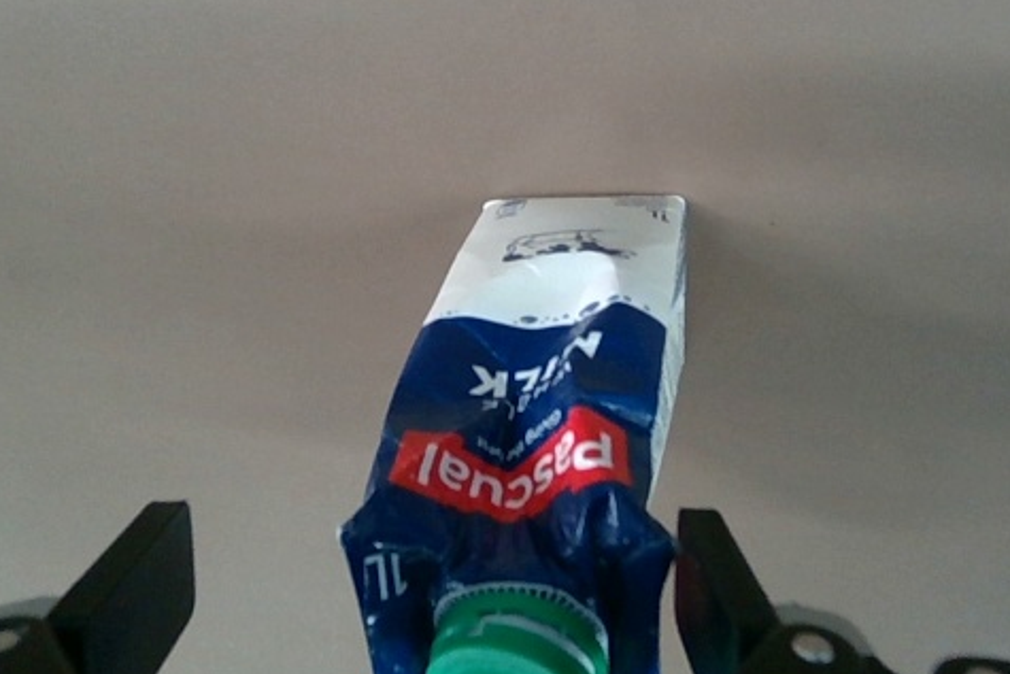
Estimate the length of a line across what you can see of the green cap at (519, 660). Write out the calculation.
Physical size ≈ 2.9 cm
Endpoints: (430, 660), (607, 660)
Size in pixels = 607 − 430 = 177 px
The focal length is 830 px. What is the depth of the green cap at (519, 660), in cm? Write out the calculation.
Distance from the camera = focal length × physical size / size in pixels = 830 × 2.9 / 177 = 13.6 cm
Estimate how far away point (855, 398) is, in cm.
31.5
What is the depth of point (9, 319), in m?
0.383
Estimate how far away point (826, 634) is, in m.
0.105
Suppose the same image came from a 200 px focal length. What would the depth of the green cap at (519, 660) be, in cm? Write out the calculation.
Distance from the camera = focal length × physical size / size in pixels = 200 × 2.9 / 177 = 3.3 cm
